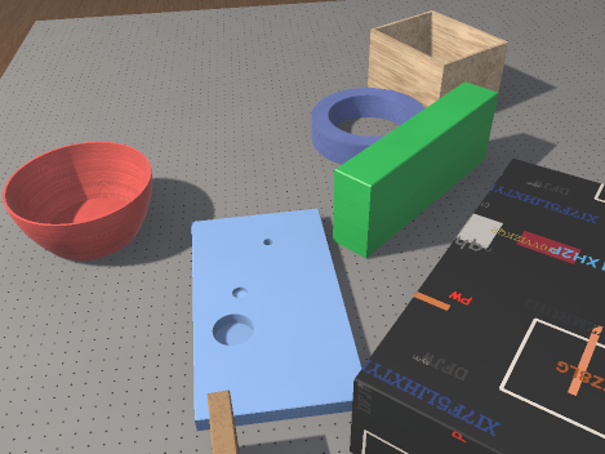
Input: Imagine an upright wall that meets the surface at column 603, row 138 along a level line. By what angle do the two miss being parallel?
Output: Roughly 90°
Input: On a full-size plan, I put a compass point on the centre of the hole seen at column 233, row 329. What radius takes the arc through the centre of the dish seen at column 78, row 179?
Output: Roughly 6.6 inches
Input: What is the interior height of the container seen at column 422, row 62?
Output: Roughly 2.3 inches
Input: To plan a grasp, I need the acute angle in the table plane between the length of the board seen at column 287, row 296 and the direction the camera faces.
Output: Roughly 8°
